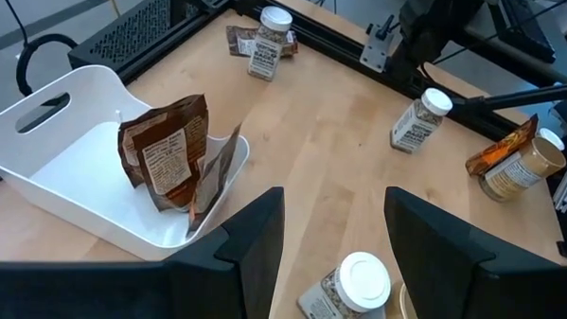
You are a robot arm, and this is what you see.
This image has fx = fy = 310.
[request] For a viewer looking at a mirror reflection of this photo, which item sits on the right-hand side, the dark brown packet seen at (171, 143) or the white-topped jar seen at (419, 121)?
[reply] The dark brown packet.
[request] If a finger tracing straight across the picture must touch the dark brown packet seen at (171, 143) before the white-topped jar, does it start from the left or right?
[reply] Left.
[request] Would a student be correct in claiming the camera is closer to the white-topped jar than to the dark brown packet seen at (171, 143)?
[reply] No.
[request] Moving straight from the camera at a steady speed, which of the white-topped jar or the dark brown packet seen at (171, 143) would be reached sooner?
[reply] The dark brown packet.
